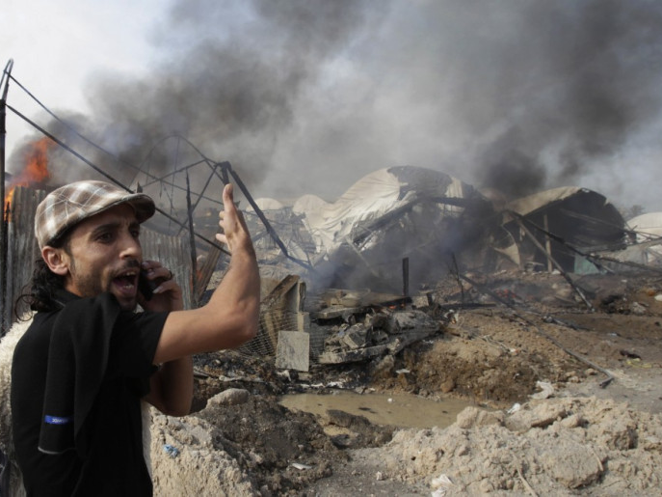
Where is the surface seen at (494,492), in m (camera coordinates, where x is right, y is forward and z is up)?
(1.04, 2.81, -1.55)

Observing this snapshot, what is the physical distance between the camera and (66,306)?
1.00m

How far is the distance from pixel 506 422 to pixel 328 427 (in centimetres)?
199

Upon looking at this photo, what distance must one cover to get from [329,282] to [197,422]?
949cm

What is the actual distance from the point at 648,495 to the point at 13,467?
3547mm

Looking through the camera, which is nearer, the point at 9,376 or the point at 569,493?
the point at 9,376

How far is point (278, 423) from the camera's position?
4263mm

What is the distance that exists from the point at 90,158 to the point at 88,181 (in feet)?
52.0

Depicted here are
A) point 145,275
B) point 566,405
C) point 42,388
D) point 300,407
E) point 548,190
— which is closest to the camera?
point 42,388

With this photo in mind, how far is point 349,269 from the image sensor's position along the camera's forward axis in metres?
14.3

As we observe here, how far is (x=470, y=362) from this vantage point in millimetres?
7075

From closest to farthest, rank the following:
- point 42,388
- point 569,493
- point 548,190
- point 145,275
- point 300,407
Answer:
point 42,388 → point 145,275 → point 569,493 → point 300,407 → point 548,190

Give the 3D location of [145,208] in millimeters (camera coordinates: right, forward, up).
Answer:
(-539, 1283, 115)

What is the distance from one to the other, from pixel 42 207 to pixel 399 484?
2936mm

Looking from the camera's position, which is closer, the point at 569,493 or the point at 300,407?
the point at 569,493

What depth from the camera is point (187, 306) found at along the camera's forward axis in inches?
274

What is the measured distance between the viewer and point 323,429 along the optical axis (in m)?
4.66

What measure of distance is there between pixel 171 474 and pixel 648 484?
3.17 m

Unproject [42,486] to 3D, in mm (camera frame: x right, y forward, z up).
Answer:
(-649, 998, -536)

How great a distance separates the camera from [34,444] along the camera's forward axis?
1.02 meters

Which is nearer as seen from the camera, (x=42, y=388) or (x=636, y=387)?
(x=42, y=388)

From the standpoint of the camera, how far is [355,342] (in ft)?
23.9

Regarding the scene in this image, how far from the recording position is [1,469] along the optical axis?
1066 mm
